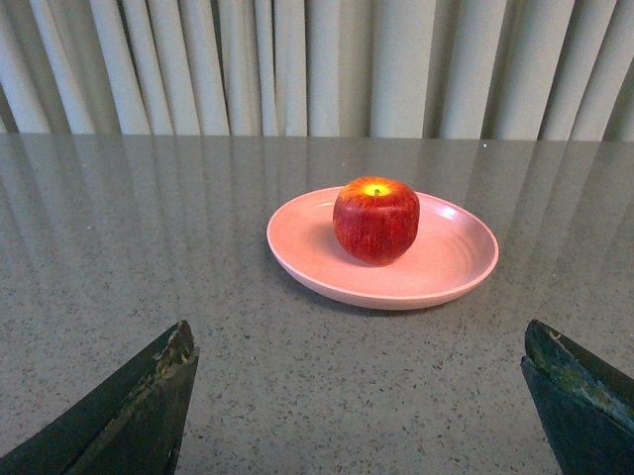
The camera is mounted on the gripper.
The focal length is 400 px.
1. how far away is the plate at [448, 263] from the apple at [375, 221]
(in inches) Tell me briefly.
~3.4 in
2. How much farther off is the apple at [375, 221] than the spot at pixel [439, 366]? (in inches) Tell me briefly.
The apple at [375, 221] is 2.2 in farther back.
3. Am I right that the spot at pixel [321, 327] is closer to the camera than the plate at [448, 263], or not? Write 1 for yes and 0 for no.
1
